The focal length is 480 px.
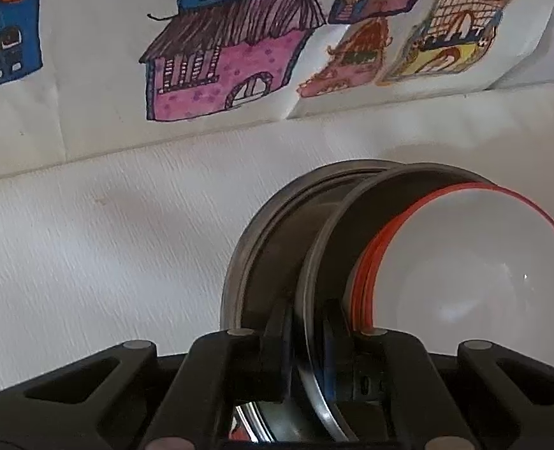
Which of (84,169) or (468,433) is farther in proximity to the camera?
(84,169)

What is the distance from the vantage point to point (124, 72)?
173 mm

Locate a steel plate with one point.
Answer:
[331, 203]

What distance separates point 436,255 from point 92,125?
148 millimetres

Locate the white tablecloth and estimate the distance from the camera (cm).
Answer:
(19,256), 17.4 cm

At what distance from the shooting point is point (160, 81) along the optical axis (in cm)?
18.9

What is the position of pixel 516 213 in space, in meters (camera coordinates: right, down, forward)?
(0.086, -0.003, 0.157)

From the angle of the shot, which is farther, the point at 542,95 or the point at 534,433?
the point at 542,95

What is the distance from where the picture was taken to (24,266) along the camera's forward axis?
17.3 centimetres

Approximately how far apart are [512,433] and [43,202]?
0.189m

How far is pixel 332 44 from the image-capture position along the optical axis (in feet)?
0.699

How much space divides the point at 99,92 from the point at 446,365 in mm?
158

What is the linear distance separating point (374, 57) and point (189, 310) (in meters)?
0.157

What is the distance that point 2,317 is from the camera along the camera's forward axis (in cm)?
16.2

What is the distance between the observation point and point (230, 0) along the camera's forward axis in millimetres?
164

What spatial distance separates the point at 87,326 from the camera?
0.567 ft

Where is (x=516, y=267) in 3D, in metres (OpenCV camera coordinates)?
(0.088, 0.017, 0.160)

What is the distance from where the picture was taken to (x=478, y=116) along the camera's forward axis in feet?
1.032

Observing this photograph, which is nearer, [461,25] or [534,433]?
[534,433]
